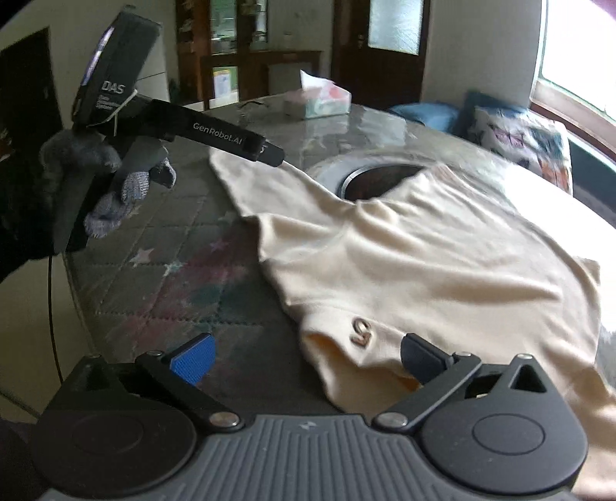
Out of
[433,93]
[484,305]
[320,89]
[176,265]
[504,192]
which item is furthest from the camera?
[433,93]

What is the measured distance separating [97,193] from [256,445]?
0.666 ft

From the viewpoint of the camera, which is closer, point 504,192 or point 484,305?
point 484,305

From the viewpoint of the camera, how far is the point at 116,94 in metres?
0.118

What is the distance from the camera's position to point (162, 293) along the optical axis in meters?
0.201

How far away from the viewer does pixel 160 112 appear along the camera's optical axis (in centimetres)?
14.4

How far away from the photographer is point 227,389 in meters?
0.153

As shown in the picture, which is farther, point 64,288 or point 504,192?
point 504,192

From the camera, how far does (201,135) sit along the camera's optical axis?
15.4 cm

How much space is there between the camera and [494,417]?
49 mm

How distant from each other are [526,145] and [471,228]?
1367 mm

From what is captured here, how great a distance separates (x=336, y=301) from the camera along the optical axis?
180mm

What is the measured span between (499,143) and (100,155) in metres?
1.581

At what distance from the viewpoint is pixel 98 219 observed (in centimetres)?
17.3

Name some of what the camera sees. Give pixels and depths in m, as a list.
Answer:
- cream garment [424, 262]: 0.226 m
- tabletop [185, 270]: 0.219 m

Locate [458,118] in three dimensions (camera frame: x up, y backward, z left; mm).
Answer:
(905, -1394, -919)

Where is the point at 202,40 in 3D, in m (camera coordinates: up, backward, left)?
(3.423, -3.103, 1.571)

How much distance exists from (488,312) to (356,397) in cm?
12.6
